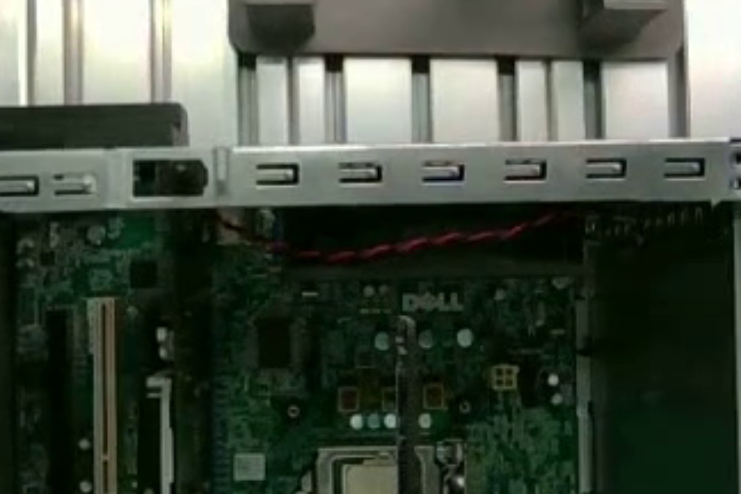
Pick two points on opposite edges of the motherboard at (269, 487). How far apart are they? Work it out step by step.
True span ≈ 24.3 cm
Opposite edges: (21, 487), (579, 487)
Apparent span = 579 − 21 = 558 px
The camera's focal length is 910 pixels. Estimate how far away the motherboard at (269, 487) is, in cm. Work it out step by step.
Distance from the camera = focal length × true span / apparent span = 910 × 24.3 / 558 = 39.6 cm
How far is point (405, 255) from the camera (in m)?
0.41
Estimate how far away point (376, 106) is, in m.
0.41
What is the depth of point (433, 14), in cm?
41.0
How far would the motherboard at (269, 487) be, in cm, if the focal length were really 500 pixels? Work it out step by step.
Distance from the camera = focal length × true span / apparent span = 500 × 24.3 / 558 = 21.8 cm
